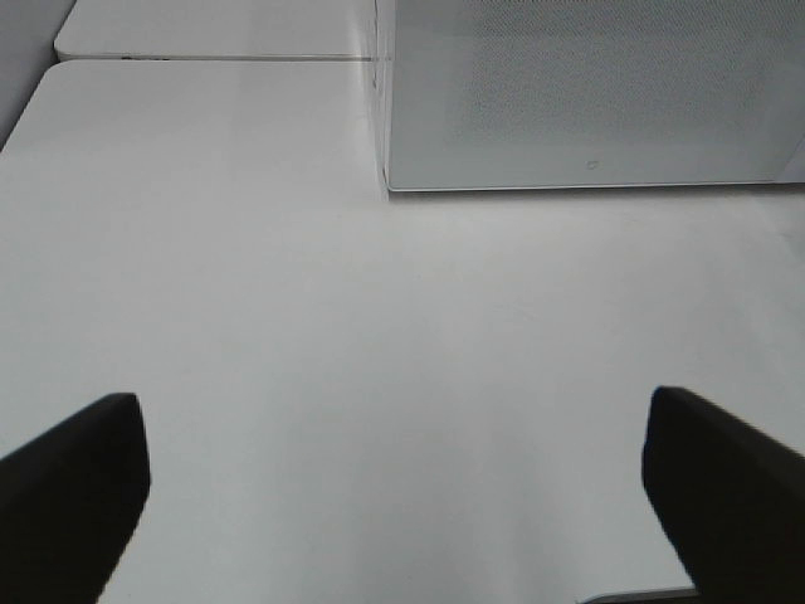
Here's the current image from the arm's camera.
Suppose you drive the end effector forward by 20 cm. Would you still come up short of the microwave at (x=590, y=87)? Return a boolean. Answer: True
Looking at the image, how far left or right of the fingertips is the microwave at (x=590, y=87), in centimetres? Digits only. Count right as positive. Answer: 15
